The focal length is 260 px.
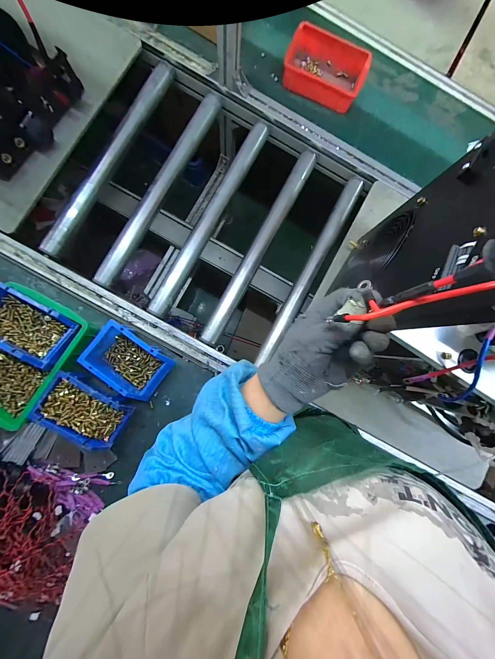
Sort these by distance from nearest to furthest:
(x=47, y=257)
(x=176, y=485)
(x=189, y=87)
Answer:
(x=176, y=485)
(x=47, y=257)
(x=189, y=87)

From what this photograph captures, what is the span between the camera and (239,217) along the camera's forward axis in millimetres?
1351

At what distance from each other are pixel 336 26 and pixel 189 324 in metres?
0.99

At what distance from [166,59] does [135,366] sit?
2.637ft

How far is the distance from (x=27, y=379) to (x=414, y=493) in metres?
0.67

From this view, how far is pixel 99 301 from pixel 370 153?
0.82 meters

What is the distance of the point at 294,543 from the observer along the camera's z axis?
0.18m

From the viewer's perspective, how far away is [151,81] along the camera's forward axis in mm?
688

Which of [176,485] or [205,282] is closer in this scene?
[176,485]

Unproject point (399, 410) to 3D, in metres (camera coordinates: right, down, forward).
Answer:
(0.389, 0.207, 0.659)

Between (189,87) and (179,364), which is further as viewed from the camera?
(189,87)

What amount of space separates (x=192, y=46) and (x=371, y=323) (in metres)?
0.90

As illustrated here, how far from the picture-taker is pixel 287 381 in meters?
0.25

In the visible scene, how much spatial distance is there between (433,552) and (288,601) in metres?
0.10

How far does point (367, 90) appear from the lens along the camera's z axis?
2.264 ft

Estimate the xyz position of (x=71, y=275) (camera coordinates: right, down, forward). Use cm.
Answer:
(-42.9, -13.2, 62.8)

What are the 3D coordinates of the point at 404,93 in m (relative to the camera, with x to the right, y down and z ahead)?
(0.433, -0.652, 0.710)

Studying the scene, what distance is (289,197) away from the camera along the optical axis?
695 millimetres

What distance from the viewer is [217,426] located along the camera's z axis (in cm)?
26.6

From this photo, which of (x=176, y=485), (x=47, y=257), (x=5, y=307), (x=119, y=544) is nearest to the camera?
(x=119, y=544)

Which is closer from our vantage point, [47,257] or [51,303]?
[51,303]

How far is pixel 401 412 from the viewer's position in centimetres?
65.7

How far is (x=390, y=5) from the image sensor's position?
2.376 ft
